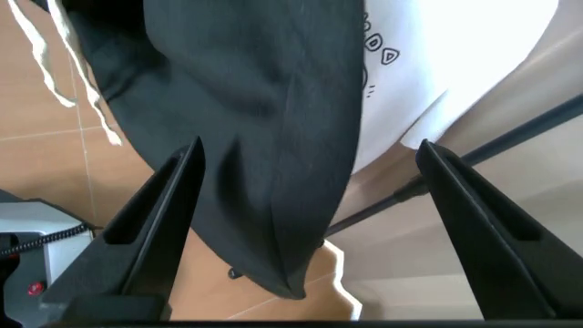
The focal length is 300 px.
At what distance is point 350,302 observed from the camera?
1.173m

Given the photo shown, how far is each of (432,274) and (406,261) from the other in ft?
0.365

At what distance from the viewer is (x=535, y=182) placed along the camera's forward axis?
1.788 feet

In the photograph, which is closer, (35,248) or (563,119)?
(563,119)

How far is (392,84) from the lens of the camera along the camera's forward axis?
0.570 meters

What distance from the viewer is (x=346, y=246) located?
1.171m

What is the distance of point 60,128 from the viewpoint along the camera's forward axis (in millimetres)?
1071

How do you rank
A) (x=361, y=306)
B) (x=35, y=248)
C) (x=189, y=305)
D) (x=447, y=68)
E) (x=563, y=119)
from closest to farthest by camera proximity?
(x=563, y=119)
(x=447, y=68)
(x=35, y=248)
(x=189, y=305)
(x=361, y=306)

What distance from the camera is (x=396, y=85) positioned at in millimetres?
568

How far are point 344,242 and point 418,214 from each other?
0.416 m

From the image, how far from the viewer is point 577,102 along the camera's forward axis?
28.4 centimetres

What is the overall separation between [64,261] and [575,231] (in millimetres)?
1058

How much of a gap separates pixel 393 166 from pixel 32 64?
1.376 m

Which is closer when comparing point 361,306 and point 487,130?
point 487,130

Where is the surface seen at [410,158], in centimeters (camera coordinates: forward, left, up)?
(75.0, -31.0, 0.6)

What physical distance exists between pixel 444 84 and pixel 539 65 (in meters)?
0.139

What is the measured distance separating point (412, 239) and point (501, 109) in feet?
1.523

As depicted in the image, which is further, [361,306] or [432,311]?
[361,306]

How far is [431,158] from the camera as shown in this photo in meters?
0.124

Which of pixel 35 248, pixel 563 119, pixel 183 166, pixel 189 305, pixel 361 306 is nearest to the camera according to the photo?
pixel 183 166

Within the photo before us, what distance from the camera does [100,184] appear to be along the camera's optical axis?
104.2 centimetres

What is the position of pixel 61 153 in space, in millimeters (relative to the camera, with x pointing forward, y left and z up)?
(1038, 812, 27)

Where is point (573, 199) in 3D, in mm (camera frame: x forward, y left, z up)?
(485, -477, -66)
